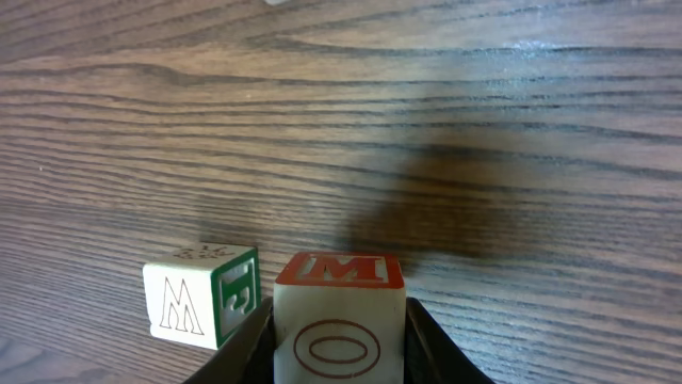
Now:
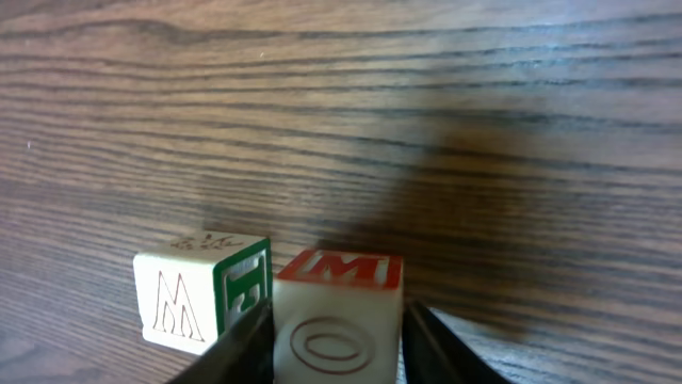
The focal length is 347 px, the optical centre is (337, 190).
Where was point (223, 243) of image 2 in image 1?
[218, 253]
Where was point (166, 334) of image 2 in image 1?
[171, 330]
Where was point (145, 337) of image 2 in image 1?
[152, 333]
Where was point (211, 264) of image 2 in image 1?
[209, 270]
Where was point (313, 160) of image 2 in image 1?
[292, 183]
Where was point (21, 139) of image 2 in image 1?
[34, 163]
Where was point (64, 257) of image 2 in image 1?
[72, 268]
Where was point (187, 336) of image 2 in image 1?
[189, 331]
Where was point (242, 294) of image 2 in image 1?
[234, 295]
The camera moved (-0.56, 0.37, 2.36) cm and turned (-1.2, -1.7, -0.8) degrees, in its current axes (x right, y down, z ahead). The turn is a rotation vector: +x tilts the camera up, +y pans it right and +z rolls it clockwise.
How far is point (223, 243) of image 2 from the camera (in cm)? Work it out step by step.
In image 1: (218, 253)
Lens distortion: small
Corrected for the turn = (218, 253) rotated by (1.2, 1.7, 0.8) degrees = (229, 243)
Disparity in x = 229 - 223 = 6 px, too small to triangulate
Estimated depth: about 11.1 cm
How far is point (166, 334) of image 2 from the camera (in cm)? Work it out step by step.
In image 1: (171, 330)
Lens distortion: small
Corrected for the turn = (171, 330) rotated by (1.2, 1.7, 0.8) degrees = (183, 318)
Disparity in x = 183 - 166 = 17 px
Pixels from centre = 183 - 337 = -154 px
Depth = (focal length * move right - pixels from centre * move ahead) / disparity = (347 * (-0.56) - (-154) * 2.36) / 17 = (-194.32 - (-363.44)) / 17 = 169.12 / 17 = 9.9 cm
